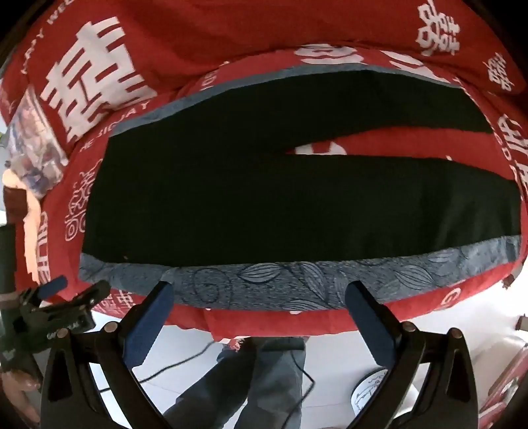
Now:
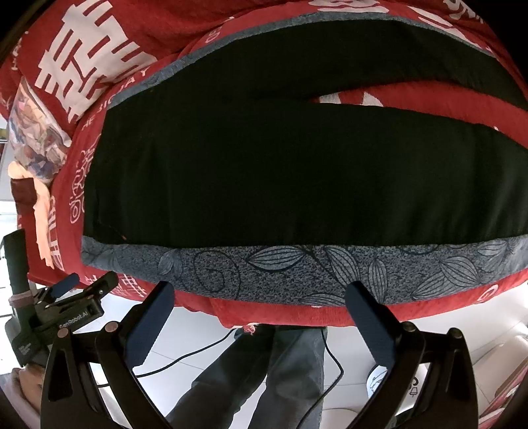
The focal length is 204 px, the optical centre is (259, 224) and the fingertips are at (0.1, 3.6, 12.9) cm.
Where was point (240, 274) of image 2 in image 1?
[232, 287]
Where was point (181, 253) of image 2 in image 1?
[182, 271]
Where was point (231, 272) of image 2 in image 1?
[225, 285]
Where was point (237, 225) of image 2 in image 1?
[231, 247]
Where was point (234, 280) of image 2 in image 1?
[227, 292]
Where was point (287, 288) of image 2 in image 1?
[270, 297]
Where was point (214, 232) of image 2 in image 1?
[211, 253]
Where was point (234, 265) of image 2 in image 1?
[227, 279]
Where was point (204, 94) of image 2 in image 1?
[202, 137]
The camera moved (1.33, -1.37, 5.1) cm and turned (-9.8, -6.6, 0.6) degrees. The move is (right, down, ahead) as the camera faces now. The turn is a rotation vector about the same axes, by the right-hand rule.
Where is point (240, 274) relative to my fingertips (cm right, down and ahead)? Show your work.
In image 1: (232, 287)
Lens distortion: small
With the camera's turn undone = (232, 287) rotated by (9.8, 6.6, -0.6) degrees = (257, 250)
Shift in y = 250 − 274 = -24 px
Pixels from centre = 250 − 224 = 26 px
Depth = (focal length × move down − pixels from centre × move ahead) / shift = (204 × (-1.37) − 26 × 5.1) / (-24) = (-279.48 − 132.6) / (-24) = -412.08 / (-24) = 17.2 cm
Right of the camera = (x − centre x) × depth / focal length = (240 − 259) × 17.2 / 204 = -1.6 cm
Down from the camera = (y − centre y) × depth / focal length = (274 − 224) × 17.2 / 204 = 4.2 cm
Offset = (right, down, depth) − fingertips = (-1.6, 4.2, 17.2) − (0.1, 3.6, 12.9) = (-1.7, 0.6, 4.3) cm
Between the fingers? no
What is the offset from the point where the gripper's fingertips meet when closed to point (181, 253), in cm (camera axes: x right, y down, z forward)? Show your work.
In image 1: (182, 271)
Lens distortion: too large to triangulate
Depth ≈ 19.8 cm
Right of the camera ≈ -7.9 cm
Down from the camera ≈ 3.0 cm
Offset = (right, down, depth) − fingertips = (-7.9, 3.0, 19.8) − (0.1, 3.6, 12.9) = (-8.0, -0.6, 6.9) cm
Between the fingers? no
